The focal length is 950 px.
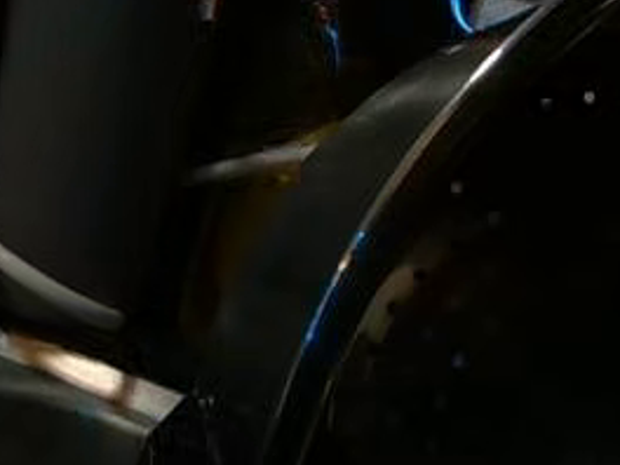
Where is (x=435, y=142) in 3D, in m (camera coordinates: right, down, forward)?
(0.010, -0.008, 0.086)

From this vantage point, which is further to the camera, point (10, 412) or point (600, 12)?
point (10, 412)

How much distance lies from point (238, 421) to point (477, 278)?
0.083m

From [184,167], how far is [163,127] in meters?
0.039

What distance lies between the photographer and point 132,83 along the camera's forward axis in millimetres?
515

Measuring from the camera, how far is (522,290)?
0.549ft

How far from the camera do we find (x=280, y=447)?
82mm

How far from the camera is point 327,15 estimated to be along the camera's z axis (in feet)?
1.789

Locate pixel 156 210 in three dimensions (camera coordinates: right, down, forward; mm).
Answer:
(-91, -13, 558)

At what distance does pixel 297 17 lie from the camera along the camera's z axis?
55.2 cm

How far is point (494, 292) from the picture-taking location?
0.543ft

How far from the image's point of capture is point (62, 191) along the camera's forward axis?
20.58 inches

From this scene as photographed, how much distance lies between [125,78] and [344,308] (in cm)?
44.9

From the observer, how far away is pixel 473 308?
165 millimetres

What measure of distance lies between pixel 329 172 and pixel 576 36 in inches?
1.06

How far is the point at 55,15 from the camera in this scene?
50.6cm

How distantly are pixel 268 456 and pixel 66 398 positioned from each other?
1.542 ft

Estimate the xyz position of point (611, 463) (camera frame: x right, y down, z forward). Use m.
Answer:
(0.054, 0.042, 0.183)

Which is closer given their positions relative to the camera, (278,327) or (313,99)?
(278,327)

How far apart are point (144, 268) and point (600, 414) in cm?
41.4
